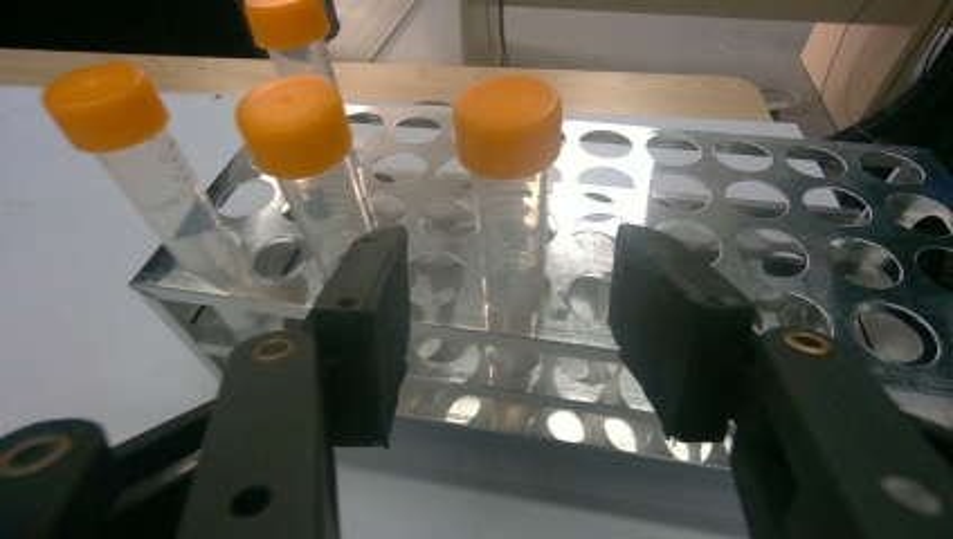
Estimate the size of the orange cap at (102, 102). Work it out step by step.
Real span ≈ 2.0 cm
Endpoints: (86, 69), (125, 147)
Span in pixels = √((125 − 86)² + (147 − 69)²) = 87 px
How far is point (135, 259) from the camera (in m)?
0.248
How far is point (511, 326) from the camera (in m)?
0.125
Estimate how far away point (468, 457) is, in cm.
17.5
